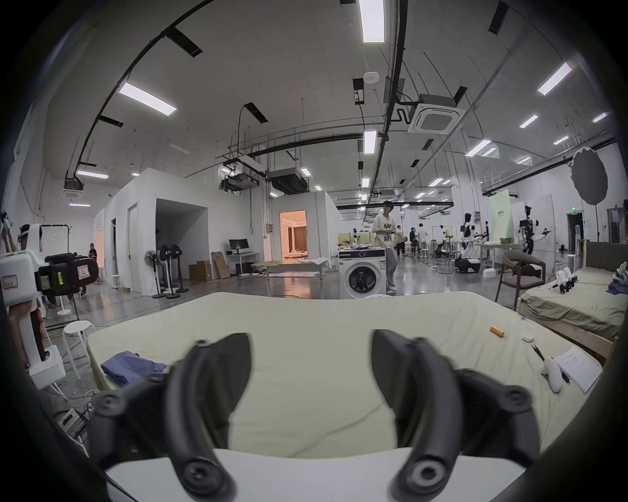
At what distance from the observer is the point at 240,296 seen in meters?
1.338

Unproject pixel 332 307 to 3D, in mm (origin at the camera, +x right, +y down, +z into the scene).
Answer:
(110, 332, 1072)

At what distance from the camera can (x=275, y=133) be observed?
20.146 ft

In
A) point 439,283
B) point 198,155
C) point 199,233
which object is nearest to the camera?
point 439,283

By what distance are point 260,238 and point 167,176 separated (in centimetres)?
413.1

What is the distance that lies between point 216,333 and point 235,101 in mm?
6162

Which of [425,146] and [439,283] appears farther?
[425,146]

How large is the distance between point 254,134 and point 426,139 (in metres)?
7.176

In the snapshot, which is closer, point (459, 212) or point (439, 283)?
point (439, 283)

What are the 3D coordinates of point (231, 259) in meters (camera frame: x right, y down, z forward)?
(-2.991, 0.279, 6.254)

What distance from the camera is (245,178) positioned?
5.972 m

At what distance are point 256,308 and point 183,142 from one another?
7.979 meters

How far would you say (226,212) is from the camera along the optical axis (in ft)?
20.271

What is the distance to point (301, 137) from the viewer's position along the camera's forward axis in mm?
6410

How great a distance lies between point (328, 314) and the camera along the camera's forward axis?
0.947 metres

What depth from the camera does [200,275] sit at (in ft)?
16.915

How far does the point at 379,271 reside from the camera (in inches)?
86.71

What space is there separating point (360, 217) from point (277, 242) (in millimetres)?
4037

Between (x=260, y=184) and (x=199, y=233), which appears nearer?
(x=199, y=233)

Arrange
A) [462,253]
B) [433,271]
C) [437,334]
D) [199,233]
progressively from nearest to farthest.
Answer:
1. [437,334]
2. [462,253]
3. [433,271]
4. [199,233]

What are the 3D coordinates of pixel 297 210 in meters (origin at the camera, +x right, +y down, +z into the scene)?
(-0.709, -1.672, 7.510)

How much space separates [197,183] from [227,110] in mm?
2569

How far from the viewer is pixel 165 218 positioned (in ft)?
17.708
